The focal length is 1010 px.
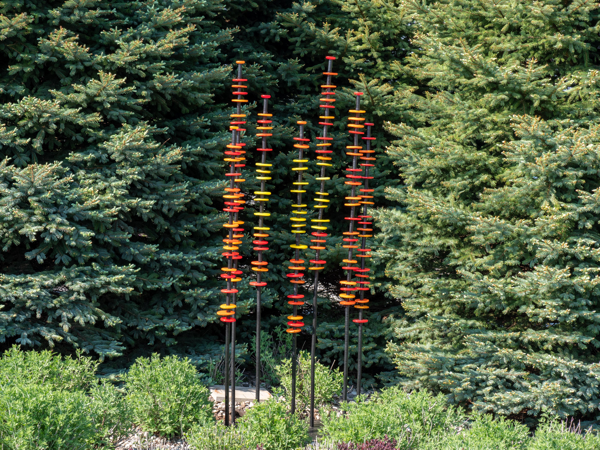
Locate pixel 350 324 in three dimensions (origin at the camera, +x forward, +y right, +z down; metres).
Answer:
(11.91, 0.59, 1.18)

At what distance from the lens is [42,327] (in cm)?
900

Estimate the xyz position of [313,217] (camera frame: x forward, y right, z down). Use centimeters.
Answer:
(1223, 16, -9)

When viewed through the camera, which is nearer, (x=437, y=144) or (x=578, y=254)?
(x=578, y=254)

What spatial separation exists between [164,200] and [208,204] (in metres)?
1.42

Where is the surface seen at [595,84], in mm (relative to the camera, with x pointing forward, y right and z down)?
(8875, 2590, -1234)

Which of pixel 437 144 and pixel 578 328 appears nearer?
pixel 578 328

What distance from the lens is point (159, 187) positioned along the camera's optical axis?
10.1 m

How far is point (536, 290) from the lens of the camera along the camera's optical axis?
8.45 meters

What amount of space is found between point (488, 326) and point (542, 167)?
185cm

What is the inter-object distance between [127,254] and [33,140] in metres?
1.41

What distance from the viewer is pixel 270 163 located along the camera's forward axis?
11852 millimetres

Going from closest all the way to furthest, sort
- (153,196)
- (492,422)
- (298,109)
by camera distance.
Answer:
1. (492,422)
2. (153,196)
3. (298,109)

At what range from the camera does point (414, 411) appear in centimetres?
744

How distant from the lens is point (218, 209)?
474 inches

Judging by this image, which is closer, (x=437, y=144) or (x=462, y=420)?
(x=462, y=420)

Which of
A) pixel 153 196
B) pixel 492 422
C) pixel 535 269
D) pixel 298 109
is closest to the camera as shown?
pixel 492 422

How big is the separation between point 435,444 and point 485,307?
9.00 ft

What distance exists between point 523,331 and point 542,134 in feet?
6.09

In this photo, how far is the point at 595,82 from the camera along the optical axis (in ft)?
29.0

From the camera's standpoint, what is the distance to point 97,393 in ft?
24.2

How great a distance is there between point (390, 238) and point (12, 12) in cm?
469

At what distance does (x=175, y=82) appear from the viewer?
1005cm
